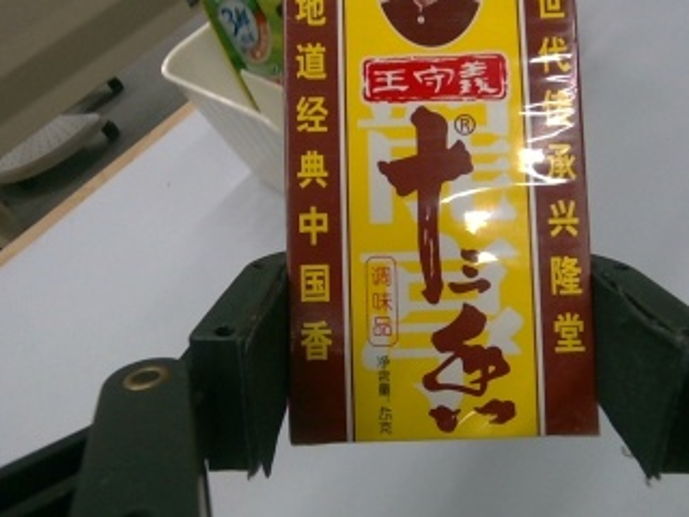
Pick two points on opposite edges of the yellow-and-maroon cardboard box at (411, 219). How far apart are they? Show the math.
True span ≈ 5.2 cm
Edges: (290, 222), (587, 216)
Span in pixels = √((587 − 290)² + (222 − 216)²) = 297 px
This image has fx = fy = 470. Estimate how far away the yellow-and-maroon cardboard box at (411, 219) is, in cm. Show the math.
Depth = focal length × true span / span in pixels = 470 × 5.2 / 297 = 8.2 cm
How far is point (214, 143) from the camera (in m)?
0.37
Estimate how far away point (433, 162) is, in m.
0.08
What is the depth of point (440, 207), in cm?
8.2
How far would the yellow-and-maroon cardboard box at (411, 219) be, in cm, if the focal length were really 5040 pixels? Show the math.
Depth = focal length × true span / span in pixels = 5040 × 5.2 / 297 = 88.2 cm
